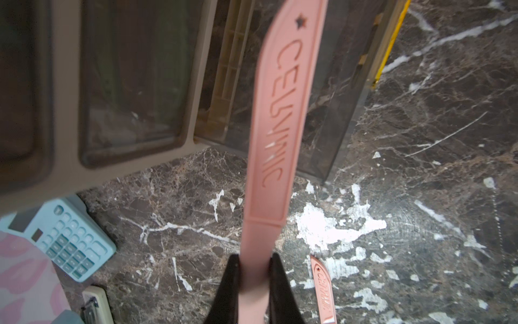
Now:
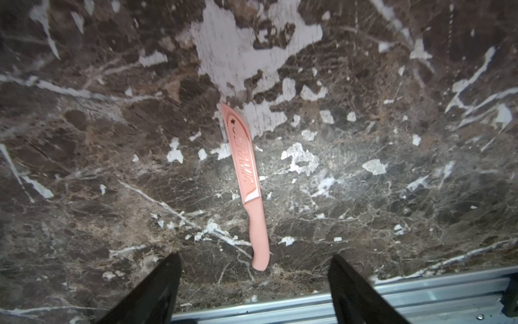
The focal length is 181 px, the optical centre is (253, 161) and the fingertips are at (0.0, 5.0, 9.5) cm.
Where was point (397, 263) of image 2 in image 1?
out of view
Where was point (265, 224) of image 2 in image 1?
out of view
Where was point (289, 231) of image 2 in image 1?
out of view
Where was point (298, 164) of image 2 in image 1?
[368, 303]
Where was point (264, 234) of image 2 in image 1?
out of view
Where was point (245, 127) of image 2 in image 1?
[327, 274]
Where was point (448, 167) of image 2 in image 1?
out of view
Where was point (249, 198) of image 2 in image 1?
[327, 321]
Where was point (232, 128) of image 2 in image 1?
[317, 273]
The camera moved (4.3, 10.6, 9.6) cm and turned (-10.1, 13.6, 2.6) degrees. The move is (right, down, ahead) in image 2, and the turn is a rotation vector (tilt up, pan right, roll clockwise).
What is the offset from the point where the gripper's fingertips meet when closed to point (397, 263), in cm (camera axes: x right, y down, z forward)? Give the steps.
Same point in image 1: out of view, so can't triangulate
Estimated depth ≈ 21.7 cm
Right of the camera ≈ 17.4 cm
Down from the camera ≈ 11.4 cm
Offset = (right, down, depth) - fingertips = (17.4, 11.4, 21.7) - (0.0, 5.0, 9.5) = (17.4, 6.4, 12.2) cm
Between the fingers? no
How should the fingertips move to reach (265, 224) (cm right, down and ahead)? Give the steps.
Same point in image 1: out of view, so can't triangulate
Estimated depth ≈ 18.4 cm
Right of the camera ≈ 1.3 cm
Down from the camera ≈ 5.9 cm
Offset = (right, down, depth) - fingertips = (1.3, 5.9, 18.4) - (0.0, 5.0, 9.5) = (1.3, 0.9, 8.9) cm
Between the fingers? no
